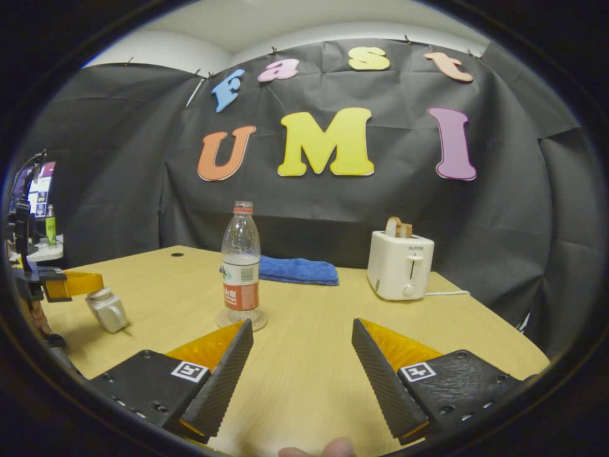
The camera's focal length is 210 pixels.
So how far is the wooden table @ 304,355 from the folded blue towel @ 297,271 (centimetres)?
approx 34.0 centimetres
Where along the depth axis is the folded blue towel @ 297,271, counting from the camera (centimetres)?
Looks like 56.6 centimetres.
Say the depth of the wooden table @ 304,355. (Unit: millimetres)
That's 231 millimetres.
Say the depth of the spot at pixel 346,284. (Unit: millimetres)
522 millimetres, roughly.
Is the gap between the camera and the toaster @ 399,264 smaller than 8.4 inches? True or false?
False
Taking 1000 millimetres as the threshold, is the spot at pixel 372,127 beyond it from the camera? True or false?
False
